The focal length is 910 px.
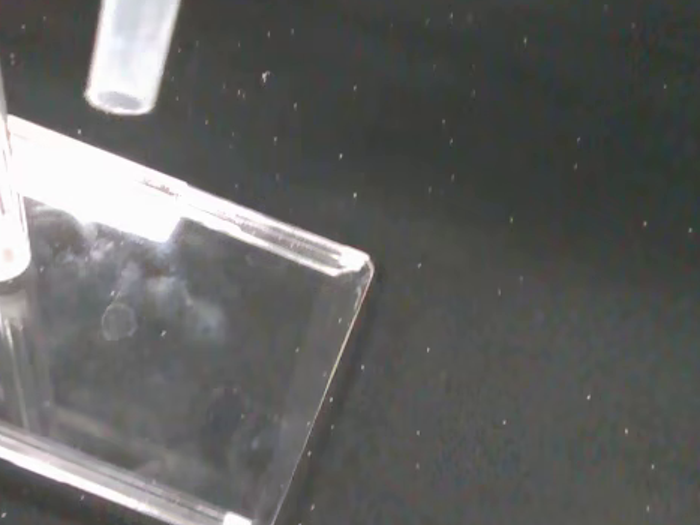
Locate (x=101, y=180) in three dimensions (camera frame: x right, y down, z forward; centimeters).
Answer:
(-7.7, -2.6, 28.5)

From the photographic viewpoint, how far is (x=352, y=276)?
0.929 ft

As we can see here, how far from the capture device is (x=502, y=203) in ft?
1.04

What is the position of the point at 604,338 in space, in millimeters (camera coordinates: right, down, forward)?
(81, 24, 292)

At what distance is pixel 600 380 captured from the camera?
0.28m

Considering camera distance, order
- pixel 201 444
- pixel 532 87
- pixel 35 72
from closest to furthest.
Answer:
pixel 201 444, pixel 35 72, pixel 532 87

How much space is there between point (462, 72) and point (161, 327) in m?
0.16

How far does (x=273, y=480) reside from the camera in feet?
0.79

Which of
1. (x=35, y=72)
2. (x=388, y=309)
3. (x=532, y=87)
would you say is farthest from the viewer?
(x=532, y=87)

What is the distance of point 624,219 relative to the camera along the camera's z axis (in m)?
0.32

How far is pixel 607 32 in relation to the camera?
1.261 feet

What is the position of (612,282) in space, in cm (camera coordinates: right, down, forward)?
(8.7, 0.7, 30.6)

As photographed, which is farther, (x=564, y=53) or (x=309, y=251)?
(x=564, y=53)

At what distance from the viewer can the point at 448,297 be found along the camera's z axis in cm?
28.9

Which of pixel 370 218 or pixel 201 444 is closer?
pixel 201 444

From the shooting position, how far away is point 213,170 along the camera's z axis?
0.30m

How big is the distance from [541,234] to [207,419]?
0.437ft

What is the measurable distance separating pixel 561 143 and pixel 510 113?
0.02 m

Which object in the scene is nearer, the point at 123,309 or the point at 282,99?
the point at 123,309

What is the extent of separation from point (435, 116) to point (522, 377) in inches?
4.26

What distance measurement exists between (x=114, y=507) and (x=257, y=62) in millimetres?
172

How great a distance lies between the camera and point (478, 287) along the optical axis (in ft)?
0.96

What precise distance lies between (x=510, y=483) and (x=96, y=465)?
0.11 m
